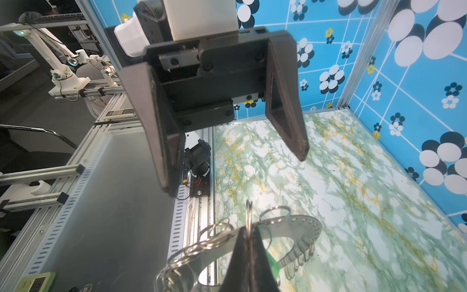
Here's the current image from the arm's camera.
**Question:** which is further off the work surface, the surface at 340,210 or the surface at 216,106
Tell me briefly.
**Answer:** The surface at 216,106 is higher.

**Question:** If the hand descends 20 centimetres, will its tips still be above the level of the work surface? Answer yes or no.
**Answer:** Yes.

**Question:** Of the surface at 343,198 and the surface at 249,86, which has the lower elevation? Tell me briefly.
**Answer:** It's the surface at 343,198.

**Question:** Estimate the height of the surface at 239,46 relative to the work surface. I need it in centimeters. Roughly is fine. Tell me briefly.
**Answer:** It's 49 centimetres up.

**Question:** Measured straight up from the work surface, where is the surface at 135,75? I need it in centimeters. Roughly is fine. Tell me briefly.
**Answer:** Its height is 48 centimetres.

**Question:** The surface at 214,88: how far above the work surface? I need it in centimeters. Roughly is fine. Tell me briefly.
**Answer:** It's 45 centimetres up.

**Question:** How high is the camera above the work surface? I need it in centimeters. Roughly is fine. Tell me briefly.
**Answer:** The camera is at 53 centimetres.

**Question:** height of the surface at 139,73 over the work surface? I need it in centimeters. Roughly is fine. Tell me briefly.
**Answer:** It's 48 centimetres up.

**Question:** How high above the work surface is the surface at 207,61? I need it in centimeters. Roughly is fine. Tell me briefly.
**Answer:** Its height is 48 centimetres.

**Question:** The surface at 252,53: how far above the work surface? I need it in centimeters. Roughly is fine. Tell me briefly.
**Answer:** It's 48 centimetres up.

